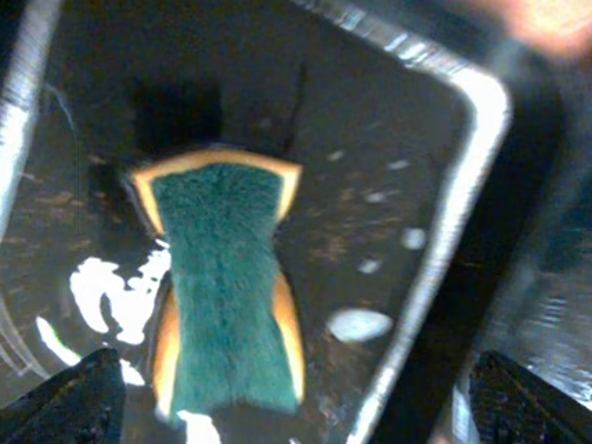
[request] What's the distance from my viewpoint to the spot at pixel column 147, row 278 in cm? Roughly is fine.
[reply] 17
[request] From where the camera is, is the spot at pixel column 183, row 257 the more distant one compared to the spot at pixel column 242, row 140? Answer yes or no.
[reply] no
[request] What's the camera depth reading for the spot at pixel column 404, row 208 in cm? Roughly is fine.
[reply] 19
[request] how far between the spot at pixel column 134, row 271 and the spot at pixel column 154, row 212
Answer in cm. Roughly is fine.
[reply] 4
